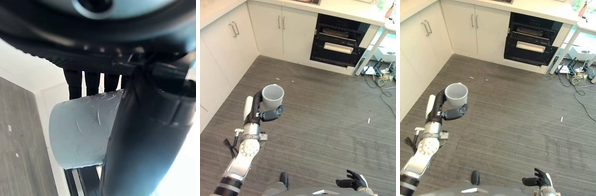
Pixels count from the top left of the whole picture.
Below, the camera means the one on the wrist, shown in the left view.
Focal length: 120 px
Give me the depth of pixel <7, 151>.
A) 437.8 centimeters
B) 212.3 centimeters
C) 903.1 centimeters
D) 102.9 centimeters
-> D
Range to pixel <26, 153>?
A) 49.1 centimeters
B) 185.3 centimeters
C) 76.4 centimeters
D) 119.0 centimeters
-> D
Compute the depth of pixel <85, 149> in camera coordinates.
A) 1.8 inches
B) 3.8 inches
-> B
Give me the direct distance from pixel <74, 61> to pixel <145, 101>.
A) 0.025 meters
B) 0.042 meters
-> B
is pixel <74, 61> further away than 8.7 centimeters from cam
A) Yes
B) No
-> B
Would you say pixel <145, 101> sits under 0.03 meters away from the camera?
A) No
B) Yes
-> A
